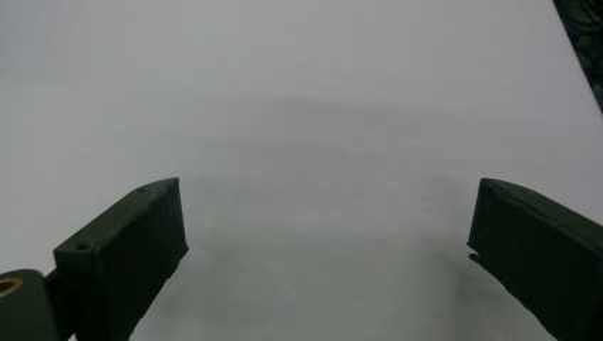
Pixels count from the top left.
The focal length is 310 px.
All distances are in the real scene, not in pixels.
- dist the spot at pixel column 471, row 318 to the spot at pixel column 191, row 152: 0.13 m
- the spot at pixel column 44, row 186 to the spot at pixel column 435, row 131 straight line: 0.18 m
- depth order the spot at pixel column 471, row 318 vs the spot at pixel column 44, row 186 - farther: The spot at pixel column 44, row 186
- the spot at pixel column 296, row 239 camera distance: 0.13 m
